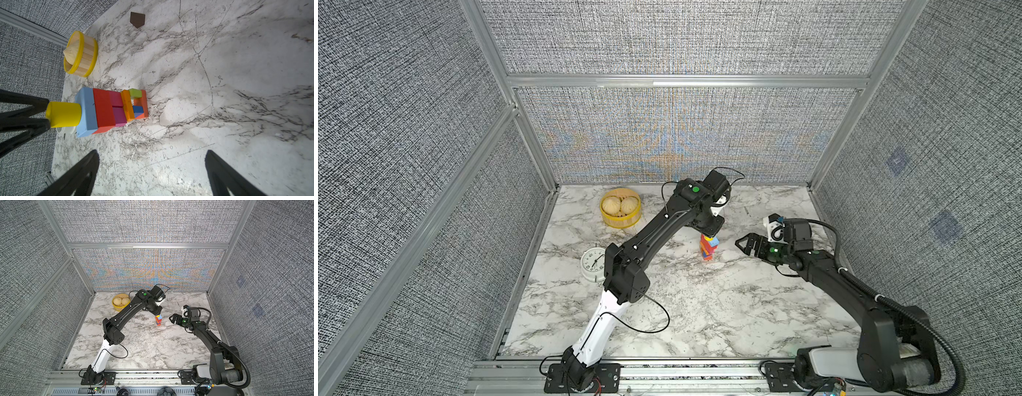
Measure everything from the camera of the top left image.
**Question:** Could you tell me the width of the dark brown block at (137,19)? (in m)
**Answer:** 0.039 meters

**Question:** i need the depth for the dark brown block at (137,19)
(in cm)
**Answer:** 29.3 centimeters

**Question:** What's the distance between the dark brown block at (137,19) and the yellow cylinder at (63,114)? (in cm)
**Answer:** 27.2 centimeters

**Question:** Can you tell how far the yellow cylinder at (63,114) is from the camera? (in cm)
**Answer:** 13.2 centimeters

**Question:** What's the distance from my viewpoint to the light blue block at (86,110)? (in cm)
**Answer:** 14.6 centimeters

